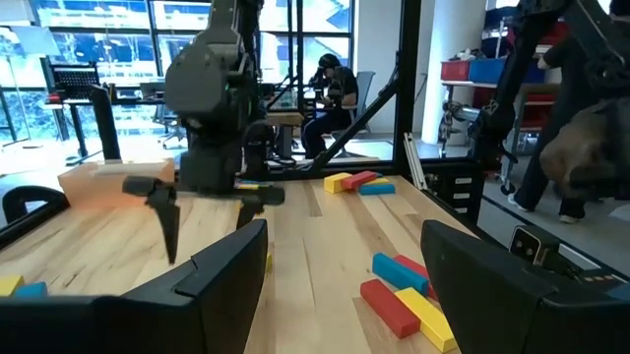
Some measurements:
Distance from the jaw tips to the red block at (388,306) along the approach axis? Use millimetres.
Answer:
Roughly 169 millimetres ahead of the tips.
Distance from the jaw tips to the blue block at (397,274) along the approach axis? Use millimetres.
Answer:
Roughly 220 millimetres ahead of the tips.
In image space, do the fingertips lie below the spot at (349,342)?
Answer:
No.
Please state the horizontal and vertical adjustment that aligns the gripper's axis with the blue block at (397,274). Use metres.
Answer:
It's 0.083 metres to the right and 0.179 metres down.
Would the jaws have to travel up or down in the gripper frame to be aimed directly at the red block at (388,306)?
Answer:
In the end effector's frame, pointing straight at the red block at (388,306) requires the gripper to move down.
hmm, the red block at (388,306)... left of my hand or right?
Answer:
Confirmed: right.
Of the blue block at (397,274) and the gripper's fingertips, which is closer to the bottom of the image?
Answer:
The blue block at (397,274) is nearer the bottom of the image than the gripper's fingertips.
